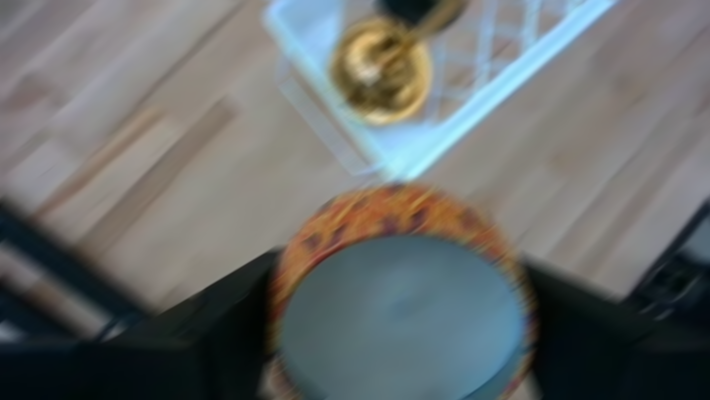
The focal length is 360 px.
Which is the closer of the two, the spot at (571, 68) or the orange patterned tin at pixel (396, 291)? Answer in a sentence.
It's the orange patterned tin at pixel (396, 291).
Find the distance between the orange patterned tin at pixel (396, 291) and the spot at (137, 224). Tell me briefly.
approx 0.339m
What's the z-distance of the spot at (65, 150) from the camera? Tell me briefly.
Maybe 0.324m.
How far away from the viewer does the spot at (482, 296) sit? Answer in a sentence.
Its depth is about 0.086m.
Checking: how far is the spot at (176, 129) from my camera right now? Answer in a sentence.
It's 0.343m away.
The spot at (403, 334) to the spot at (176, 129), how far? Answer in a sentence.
I get 0.330m.
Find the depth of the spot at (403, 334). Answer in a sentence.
Its depth is about 0.092m.
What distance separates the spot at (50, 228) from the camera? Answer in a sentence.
The camera is 0.328m from the spot at (50, 228).
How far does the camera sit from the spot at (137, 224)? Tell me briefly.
Looks like 0.343m.
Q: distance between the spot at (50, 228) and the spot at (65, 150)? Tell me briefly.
Roughly 0.073m in a straight line.
